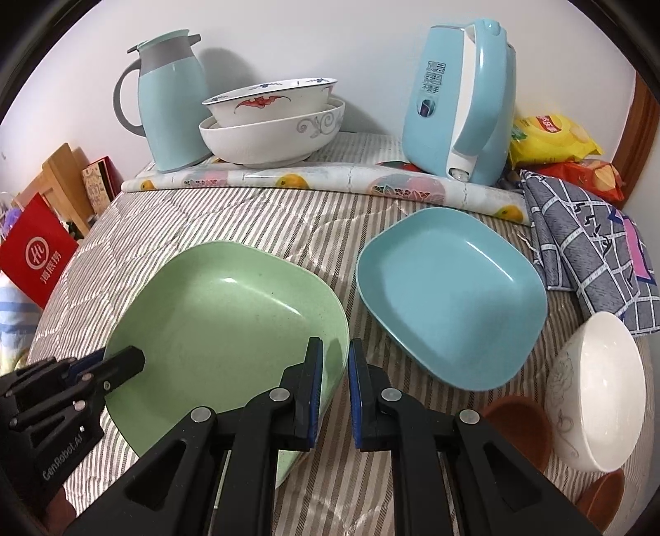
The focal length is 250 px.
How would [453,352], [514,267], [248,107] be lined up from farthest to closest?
[248,107]
[514,267]
[453,352]

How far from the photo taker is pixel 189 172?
0.28 meters

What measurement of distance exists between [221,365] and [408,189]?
0.23 meters

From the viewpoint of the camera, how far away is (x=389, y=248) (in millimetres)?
202

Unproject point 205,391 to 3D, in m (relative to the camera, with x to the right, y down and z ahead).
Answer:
(-0.082, 0.070, 0.135)

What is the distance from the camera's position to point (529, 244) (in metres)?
0.23

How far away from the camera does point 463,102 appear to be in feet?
0.61

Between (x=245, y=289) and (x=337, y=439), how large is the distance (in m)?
0.12

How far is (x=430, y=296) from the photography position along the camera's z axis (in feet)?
0.61

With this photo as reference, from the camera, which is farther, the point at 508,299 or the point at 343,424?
the point at 508,299

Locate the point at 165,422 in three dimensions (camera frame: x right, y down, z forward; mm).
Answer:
(-105, 88, 114)

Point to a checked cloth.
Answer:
(586, 248)

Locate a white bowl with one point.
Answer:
(598, 396)

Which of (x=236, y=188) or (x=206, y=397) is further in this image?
(x=236, y=188)

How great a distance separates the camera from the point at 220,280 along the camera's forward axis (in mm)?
175

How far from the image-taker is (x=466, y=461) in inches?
1.84

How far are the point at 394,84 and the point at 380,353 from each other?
39.0 cm

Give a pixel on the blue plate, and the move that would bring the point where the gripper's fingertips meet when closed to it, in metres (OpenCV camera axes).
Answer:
(454, 297), offset (0.093, -0.023, 0.056)

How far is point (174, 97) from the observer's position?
24.2 centimetres

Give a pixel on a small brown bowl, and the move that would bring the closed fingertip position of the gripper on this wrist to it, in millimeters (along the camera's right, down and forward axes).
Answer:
(520, 425), offset (121, 58, -15)

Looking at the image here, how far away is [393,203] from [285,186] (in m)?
0.12
